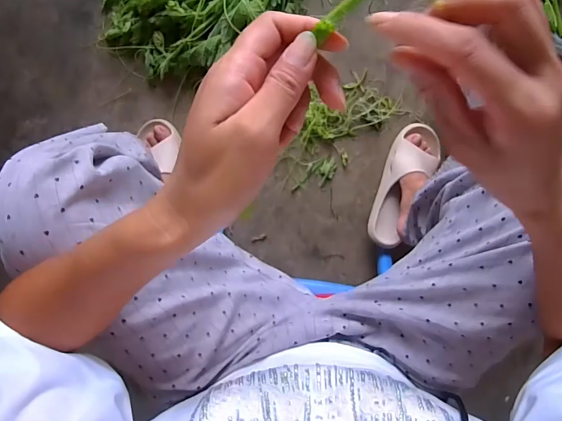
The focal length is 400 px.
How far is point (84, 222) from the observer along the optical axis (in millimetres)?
309

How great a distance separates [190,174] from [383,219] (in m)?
0.614

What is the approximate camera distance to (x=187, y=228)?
0.202 meters

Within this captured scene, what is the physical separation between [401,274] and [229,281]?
8.07 inches

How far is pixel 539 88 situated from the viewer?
0.130 meters

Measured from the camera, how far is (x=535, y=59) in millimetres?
131

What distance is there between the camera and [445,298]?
0.386 m

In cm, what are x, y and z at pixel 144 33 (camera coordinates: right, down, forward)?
(-27.4, -34.0, 69.8)

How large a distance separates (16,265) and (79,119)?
0.579 metres

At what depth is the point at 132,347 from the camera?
36.4 cm

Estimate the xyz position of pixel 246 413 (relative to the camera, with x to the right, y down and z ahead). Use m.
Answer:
(-0.025, 0.148, 0.260)

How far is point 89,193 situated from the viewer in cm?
32.5

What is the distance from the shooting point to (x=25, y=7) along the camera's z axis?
2.301 ft

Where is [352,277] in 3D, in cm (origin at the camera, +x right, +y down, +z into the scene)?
(15.5, 14.9, 86.5)

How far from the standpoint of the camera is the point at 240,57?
0.187 m
